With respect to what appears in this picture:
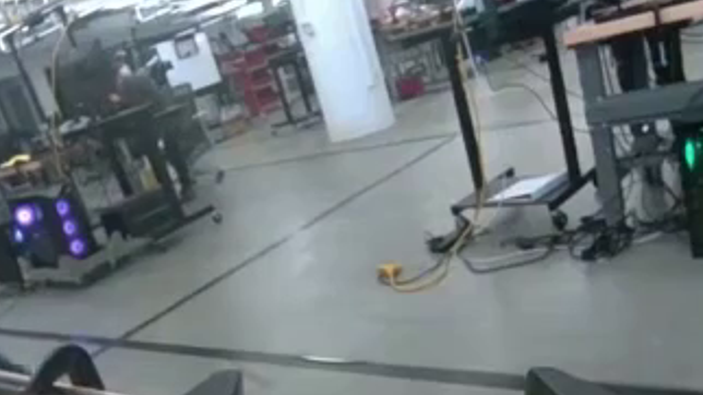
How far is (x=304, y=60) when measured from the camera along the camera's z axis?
19.842 ft

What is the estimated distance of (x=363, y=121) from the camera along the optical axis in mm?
5797

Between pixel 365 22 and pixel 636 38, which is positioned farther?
pixel 365 22

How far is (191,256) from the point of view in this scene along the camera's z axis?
4.38 meters

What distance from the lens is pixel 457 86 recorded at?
3.58m

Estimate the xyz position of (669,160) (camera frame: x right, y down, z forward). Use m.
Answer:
(1.212, -0.136, 2.799)

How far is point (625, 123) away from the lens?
2699mm

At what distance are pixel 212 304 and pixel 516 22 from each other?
191.3cm

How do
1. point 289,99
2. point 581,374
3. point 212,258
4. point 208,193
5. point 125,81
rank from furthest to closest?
point 289,99
point 208,193
point 125,81
point 212,258
point 581,374

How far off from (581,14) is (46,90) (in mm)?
3670

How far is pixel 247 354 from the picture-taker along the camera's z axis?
2802 millimetres

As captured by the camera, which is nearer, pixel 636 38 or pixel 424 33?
pixel 636 38

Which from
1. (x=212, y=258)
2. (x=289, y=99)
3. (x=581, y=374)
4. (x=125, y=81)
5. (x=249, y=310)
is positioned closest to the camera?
(x=581, y=374)

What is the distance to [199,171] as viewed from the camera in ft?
18.68

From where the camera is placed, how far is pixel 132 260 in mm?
4665

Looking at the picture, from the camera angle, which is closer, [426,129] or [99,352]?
[99,352]

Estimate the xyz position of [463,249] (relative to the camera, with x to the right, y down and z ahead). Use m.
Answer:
(0.513, 0.248, 3.302)

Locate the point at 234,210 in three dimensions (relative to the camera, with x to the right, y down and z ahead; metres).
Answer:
(-0.859, 0.102, 5.152)

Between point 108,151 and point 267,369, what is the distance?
8.934ft

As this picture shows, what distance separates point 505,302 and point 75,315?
2499mm

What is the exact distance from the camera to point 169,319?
3.45 meters

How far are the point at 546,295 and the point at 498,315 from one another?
19.2cm

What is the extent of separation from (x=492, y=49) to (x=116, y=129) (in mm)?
2779
